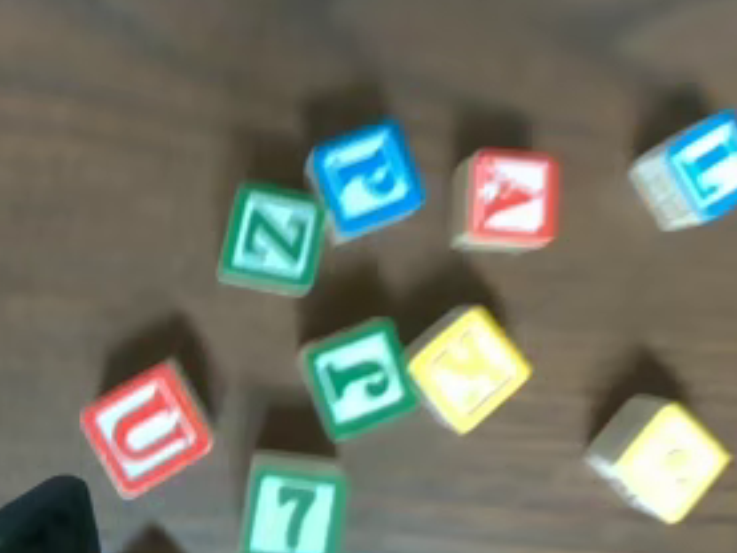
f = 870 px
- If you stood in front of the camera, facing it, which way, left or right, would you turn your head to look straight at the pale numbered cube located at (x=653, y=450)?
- left
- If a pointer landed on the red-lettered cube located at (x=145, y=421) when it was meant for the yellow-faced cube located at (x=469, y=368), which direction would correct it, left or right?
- right
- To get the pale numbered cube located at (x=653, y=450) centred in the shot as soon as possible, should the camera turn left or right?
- right
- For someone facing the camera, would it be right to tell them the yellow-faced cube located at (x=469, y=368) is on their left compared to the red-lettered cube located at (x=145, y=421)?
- yes
